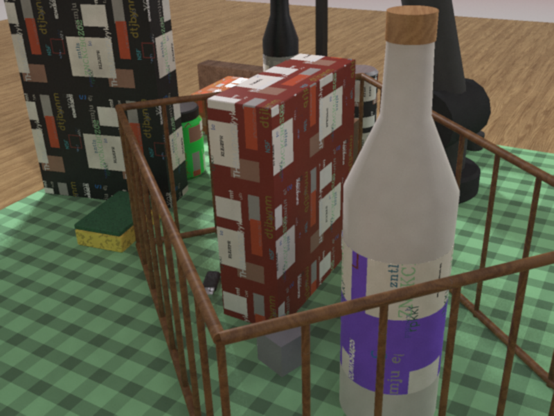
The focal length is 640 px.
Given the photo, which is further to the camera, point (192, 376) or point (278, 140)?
point (278, 140)

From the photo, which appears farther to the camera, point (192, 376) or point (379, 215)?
point (192, 376)

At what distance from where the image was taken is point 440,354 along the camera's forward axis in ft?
1.539

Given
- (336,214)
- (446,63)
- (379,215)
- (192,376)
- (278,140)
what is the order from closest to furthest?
(379,215), (192,376), (278,140), (336,214), (446,63)

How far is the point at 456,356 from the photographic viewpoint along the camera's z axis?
1.819ft

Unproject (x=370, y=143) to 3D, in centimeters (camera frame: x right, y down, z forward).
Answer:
(5.9, -4.1, 40.5)

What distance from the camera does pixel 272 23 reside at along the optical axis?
1.026 meters

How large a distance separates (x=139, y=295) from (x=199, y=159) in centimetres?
29.1

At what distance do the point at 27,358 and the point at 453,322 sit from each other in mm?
385

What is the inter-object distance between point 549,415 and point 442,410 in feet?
0.328

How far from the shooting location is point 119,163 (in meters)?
0.814

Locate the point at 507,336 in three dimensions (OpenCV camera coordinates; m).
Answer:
(0.202, 0.113, 0.563)

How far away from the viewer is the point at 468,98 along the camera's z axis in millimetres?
773

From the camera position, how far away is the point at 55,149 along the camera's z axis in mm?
835

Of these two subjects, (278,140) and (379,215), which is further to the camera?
(278,140)

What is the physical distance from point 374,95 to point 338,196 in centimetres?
28.8

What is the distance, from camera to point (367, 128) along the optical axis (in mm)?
904

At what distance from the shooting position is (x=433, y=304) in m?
0.431

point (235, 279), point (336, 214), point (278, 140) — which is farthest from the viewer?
point (336, 214)

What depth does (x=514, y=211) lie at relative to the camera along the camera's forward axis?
78.8 centimetres

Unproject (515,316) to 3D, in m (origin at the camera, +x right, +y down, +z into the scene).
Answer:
(0.145, 0.066, 0.389)

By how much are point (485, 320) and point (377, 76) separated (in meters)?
0.414

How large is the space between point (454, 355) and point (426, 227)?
8.04 inches
